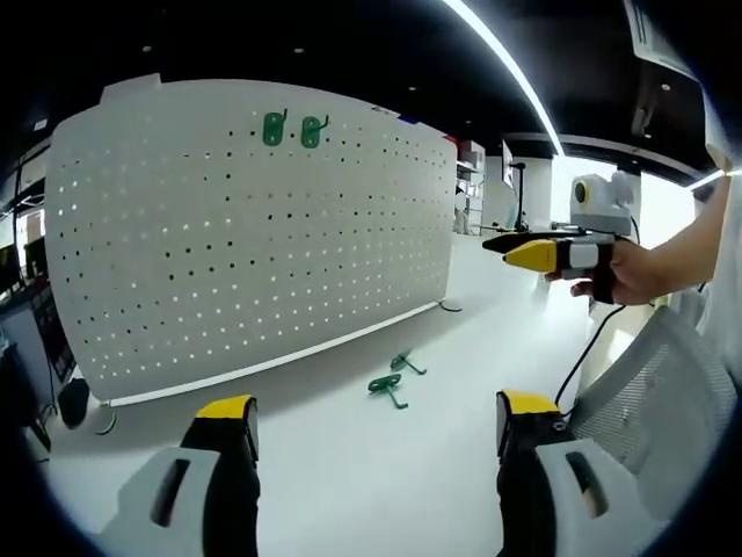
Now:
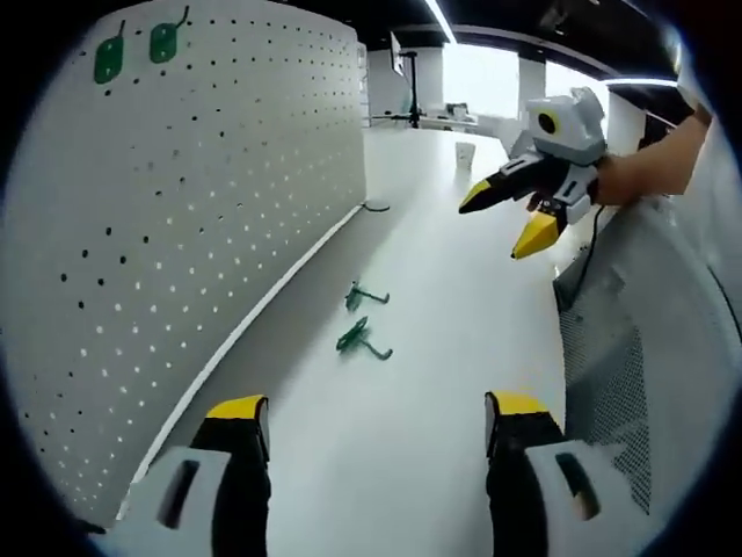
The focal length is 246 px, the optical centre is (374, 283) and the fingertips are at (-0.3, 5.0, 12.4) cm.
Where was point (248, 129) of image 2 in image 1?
[360, 215]
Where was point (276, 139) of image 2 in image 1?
[378, 229]
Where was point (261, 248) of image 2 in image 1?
[345, 304]
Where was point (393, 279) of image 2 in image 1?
[437, 360]
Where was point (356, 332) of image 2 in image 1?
[388, 384]
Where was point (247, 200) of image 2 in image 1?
[346, 265]
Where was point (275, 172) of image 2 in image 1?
[372, 253]
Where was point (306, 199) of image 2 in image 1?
[391, 281]
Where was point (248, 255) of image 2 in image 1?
[335, 304]
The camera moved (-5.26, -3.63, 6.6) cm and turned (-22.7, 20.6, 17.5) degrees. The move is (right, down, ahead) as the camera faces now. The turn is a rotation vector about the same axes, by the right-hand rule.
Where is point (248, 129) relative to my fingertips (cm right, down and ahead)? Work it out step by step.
Same point in image 1: (360, 215)
Lens distortion: too large to triangulate
Estimated depth ≈ 18.7 cm
Right of the camera ≈ -12.7 cm
Down from the camera ≈ -15.5 cm
From the fingertips = (right, down, depth) − fingertips = (-12.7, -15.5, 18.7) − (-0.3, 5.0, 12.4) = (-12.4, -20.5, 6.3) cm
If I closed now, would that point be between the fingertips? no
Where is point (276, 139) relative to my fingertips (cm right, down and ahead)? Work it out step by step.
Same point in image 1: (378, 229)
Lens distortion: too large to triangulate
Estimated depth ≈ 22.8 cm
Right of the camera ≈ -11.1 cm
Down from the camera ≈ -16.3 cm
From the fingertips = (right, down, depth) − fingertips = (-11.1, -16.3, 22.8) − (-0.3, 5.0, 12.4) = (-10.8, -21.3, 10.4) cm
If I closed now, would that point be between the fingertips? no
